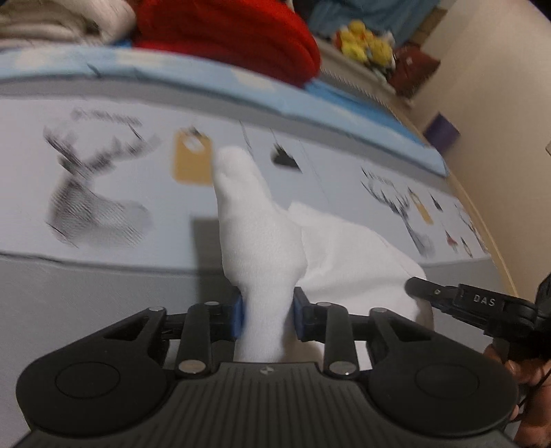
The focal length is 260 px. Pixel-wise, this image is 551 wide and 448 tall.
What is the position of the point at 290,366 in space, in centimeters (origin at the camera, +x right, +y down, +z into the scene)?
(0.6, 3.6, 6.2)

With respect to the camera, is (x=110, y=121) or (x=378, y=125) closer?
(x=110, y=121)

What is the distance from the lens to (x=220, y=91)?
1.614 feet

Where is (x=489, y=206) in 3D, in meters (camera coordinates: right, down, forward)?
(1.248, -0.139, 1.056)

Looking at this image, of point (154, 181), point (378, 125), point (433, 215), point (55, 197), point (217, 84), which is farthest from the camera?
point (378, 125)

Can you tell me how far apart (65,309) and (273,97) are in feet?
1.965

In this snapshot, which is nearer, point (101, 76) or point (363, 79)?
point (101, 76)

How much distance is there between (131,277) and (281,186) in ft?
0.852

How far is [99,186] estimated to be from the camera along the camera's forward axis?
24.7 cm

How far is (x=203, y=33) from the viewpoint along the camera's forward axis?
507mm

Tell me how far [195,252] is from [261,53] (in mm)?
620

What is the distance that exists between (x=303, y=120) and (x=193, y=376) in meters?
0.635

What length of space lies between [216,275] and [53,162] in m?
0.256

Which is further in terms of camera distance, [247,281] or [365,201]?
[365,201]

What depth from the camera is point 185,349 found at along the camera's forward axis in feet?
0.224

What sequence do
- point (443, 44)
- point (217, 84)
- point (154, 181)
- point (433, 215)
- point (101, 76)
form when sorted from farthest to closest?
point (443, 44), point (433, 215), point (217, 84), point (101, 76), point (154, 181)

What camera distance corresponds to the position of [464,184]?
3.983 feet

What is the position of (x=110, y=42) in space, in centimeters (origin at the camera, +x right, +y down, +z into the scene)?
(-39.6, -46.8, 41.6)

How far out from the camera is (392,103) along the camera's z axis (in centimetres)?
134.6

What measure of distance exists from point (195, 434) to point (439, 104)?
1.756 meters

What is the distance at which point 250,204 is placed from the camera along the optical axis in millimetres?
158

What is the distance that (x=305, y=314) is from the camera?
0.353 feet

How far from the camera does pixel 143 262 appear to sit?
0.227m
